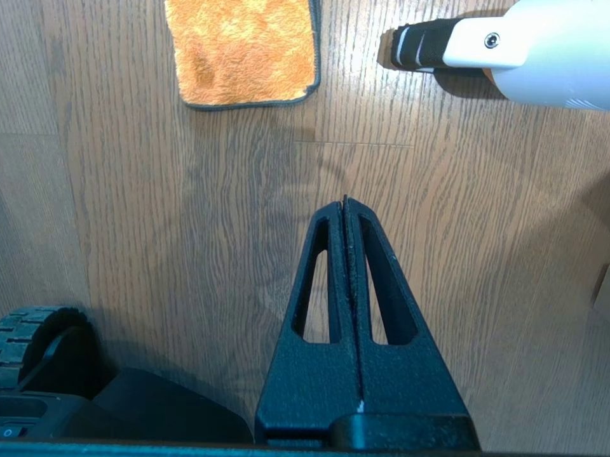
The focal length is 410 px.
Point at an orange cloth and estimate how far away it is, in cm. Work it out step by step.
Position in the image: (244, 43)
Edges: (175, 52), (316, 52)
Size in the image = 316 - 175 = 141 px
Actual size ≈ 13.8 cm
Distance = focal length × actual size / size in the image = 410 × 13.8 / 141 = 40.1 cm
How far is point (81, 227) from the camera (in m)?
0.473
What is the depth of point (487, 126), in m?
0.416
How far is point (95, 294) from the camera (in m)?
0.505
